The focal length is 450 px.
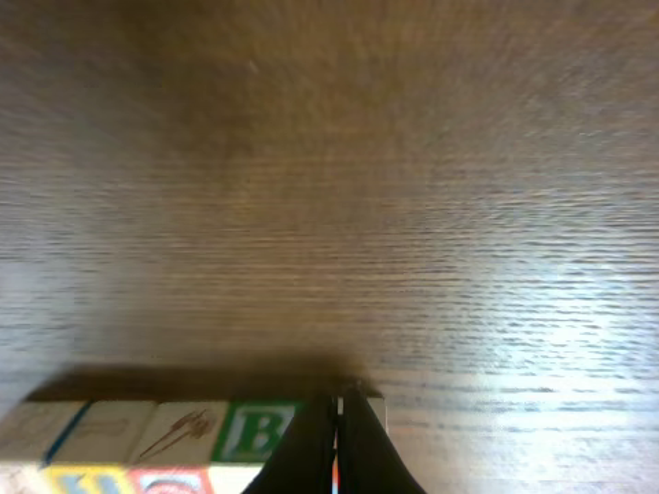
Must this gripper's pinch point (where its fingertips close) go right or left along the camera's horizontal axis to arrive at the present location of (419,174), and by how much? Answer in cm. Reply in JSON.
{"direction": "right", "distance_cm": 2.4}

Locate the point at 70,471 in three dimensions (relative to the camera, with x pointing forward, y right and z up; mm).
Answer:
(147, -85, -74)

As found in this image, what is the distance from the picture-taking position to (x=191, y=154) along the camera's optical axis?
12.7 centimetres

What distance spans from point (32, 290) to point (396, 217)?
0.126m

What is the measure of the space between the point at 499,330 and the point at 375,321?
40mm

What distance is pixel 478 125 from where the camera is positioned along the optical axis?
11.6 cm

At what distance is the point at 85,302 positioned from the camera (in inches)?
6.03

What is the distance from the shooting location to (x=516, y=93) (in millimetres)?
112

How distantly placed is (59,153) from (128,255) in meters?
0.036

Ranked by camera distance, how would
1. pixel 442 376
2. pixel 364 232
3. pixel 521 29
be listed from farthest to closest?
pixel 442 376, pixel 364 232, pixel 521 29

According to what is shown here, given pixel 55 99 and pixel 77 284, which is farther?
pixel 77 284

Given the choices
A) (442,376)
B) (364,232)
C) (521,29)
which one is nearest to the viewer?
(521,29)

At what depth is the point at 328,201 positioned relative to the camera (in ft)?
0.424

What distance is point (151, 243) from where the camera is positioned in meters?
0.140

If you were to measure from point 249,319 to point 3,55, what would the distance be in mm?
102

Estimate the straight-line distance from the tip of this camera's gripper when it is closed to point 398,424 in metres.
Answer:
0.081

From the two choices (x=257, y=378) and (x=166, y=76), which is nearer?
(x=166, y=76)

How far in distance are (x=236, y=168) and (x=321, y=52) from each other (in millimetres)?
39

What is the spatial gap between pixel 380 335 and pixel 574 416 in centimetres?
7.7

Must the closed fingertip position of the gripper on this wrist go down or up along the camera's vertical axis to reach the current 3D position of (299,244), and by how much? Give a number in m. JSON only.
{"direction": "up", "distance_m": 0.035}

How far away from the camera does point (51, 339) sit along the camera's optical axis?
0.162 meters

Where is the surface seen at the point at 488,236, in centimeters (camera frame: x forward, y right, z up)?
(13.0, 4.6, 0.3)

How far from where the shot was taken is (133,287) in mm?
148

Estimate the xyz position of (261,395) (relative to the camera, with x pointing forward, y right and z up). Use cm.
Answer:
(16.5, -2.5, -5.5)

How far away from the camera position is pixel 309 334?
0.494 ft

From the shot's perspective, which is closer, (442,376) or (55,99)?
(55,99)

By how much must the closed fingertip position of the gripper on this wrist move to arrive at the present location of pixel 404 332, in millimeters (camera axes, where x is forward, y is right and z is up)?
(52, 24, 6)
